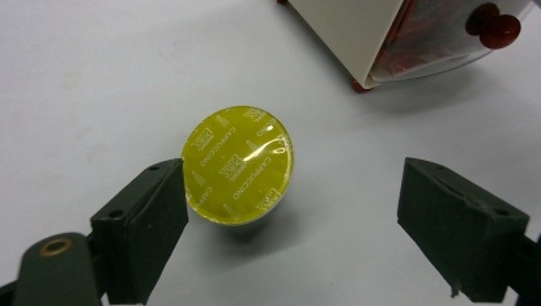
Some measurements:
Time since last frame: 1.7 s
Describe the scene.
A capsule with a shiny yellow-green lid printed with "CAPPUCCINO" sits on a plain white surface between two black gripper jaws. At the top right is part of a cream-coloured object with a clear curved section, a red knob and small red feet.
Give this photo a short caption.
Cappuccino capsule between gripper jaws
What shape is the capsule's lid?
The capsule's lid is round.
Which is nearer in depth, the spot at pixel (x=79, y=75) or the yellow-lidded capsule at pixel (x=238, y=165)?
The yellow-lidded capsule
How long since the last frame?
1.7 s
